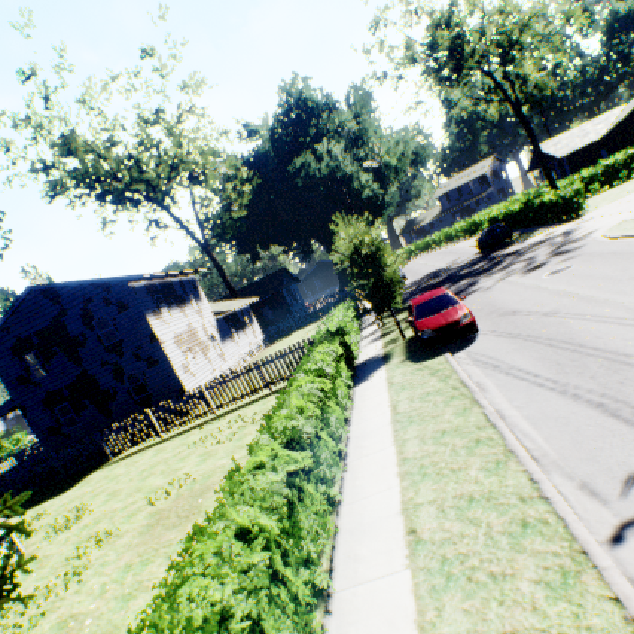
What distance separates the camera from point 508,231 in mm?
38041

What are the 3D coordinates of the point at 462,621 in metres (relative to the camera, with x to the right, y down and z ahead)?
(1.50, 3.14, 4.57)

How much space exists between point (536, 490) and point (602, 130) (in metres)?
57.2

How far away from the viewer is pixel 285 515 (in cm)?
610

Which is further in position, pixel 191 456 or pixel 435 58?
pixel 435 58

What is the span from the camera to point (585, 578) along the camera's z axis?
14.5 feet

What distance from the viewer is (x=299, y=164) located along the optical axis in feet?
192

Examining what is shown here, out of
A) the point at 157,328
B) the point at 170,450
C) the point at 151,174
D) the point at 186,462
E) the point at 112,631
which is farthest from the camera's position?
the point at 151,174

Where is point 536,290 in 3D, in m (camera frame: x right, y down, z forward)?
(8.23, -0.90, 17.90)

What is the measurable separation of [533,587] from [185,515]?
910 cm

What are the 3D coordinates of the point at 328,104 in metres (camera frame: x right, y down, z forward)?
(1.49, -26.65, 64.08)

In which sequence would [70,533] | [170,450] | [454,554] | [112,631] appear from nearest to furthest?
[454,554]
[112,631]
[70,533]
[170,450]

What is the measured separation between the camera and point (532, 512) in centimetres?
573

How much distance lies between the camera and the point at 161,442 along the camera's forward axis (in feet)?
74.2

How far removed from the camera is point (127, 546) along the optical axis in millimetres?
11195

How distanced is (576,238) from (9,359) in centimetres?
3256

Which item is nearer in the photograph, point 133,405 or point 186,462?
point 186,462

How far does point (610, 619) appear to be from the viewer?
389 cm

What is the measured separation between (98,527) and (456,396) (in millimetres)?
11140

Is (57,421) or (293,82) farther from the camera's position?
(293,82)

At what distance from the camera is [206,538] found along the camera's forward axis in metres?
5.48

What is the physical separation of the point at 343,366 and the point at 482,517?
10041mm

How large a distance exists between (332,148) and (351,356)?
152ft
